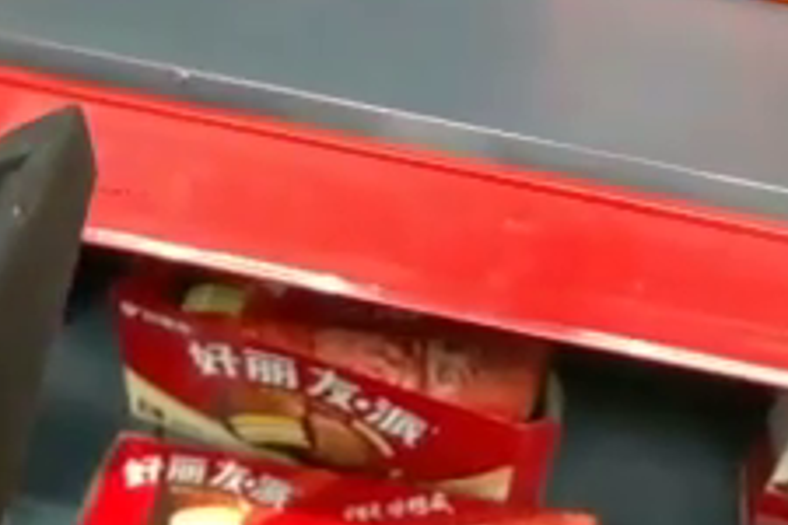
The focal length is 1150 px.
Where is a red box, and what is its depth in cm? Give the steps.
Location: (295, 376)
Endpoints: (121, 341), (554, 427)
Size in pixels = √((554 - 121)² + (427 - 341)²) = 441 px
Real size ≈ 23.7 cm
Depth = focal length · real size / size in pixels = 1150 · 23.7 / 441 = 61.8 cm
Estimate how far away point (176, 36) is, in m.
0.289
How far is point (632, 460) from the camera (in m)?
0.691
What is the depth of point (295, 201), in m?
0.280
